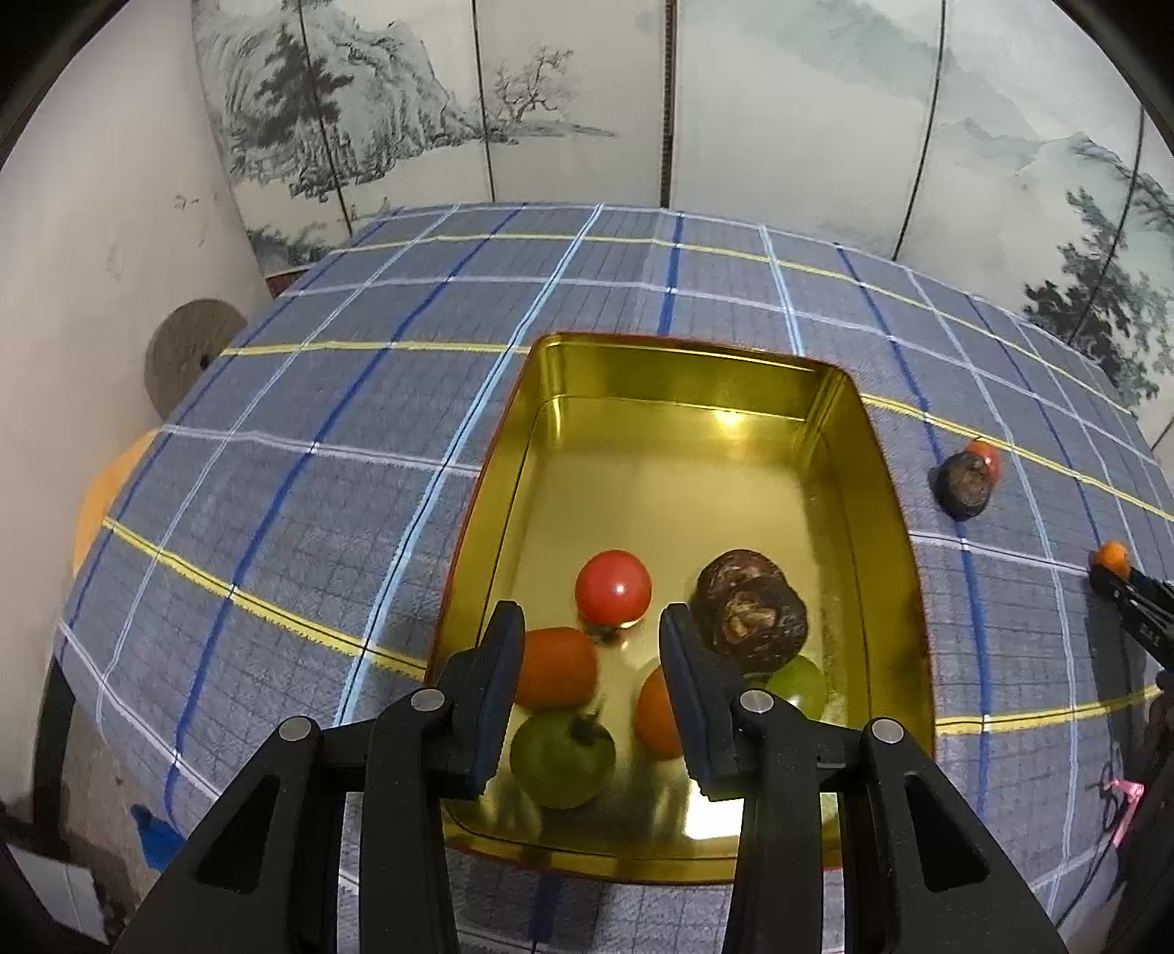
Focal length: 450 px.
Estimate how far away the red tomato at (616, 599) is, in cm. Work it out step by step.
Physical size ≈ 3.1 cm
Edge pixels: (584, 564), (637, 622)
Size in pixels = √((637 - 584)² + (622 - 564)²) = 79 px
Distance from the camera = focal length · physical size / size in pixels = 450 · 3.1 / 79 = 17.7 cm
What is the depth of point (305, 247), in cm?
112.1
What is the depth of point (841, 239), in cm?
69.6
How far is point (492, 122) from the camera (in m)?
0.780
